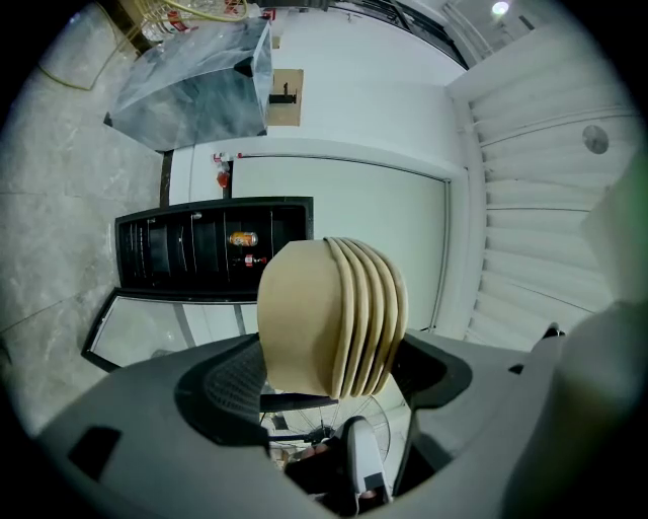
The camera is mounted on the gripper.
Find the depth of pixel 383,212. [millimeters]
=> 1315 mm
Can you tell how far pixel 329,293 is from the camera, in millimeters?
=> 67 mm
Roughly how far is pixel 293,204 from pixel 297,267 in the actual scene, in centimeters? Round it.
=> 56 cm
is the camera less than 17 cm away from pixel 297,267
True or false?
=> true
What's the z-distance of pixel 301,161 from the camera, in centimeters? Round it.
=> 112 cm
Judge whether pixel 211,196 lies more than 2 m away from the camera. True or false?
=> false
